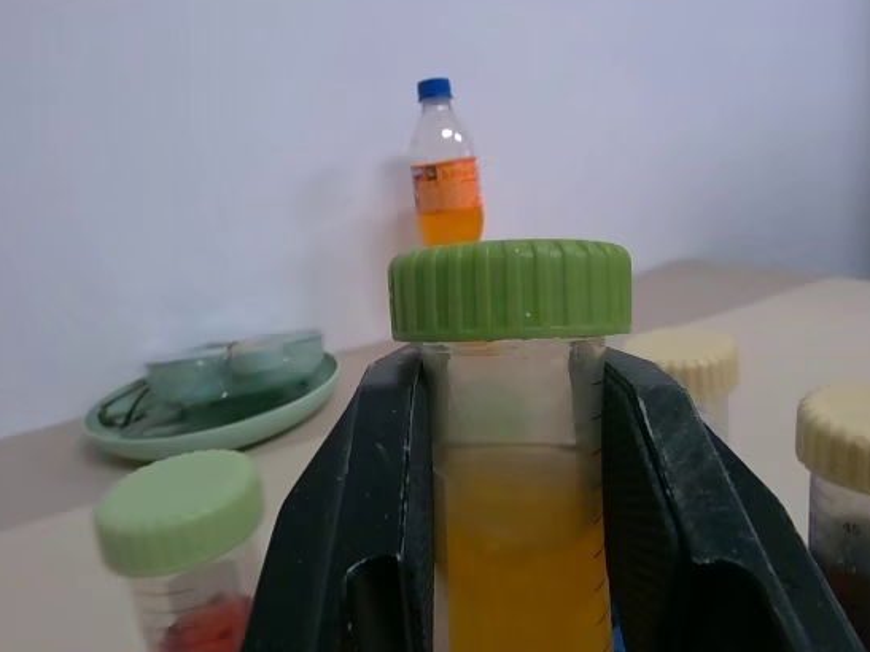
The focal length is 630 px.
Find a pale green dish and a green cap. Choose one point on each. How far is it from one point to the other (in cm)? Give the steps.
Pale green dish: pixel (255, 428), depth ≈ 45.8 cm
Green cap: pixel (509, 288), depth ≈ 7.7 cm
Gap across the image ≈ 17.4 cm
Depth gap = 45.8 - 7.7 = 38.1 cm
Straight-line distance = sqrt(gap across the image^2 + depth gap^2) = sqrt(17.4^2 + 38.1^2) = 41.9 cm
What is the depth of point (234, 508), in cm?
14.6
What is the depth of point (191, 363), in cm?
47.1
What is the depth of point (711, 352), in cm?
19.1
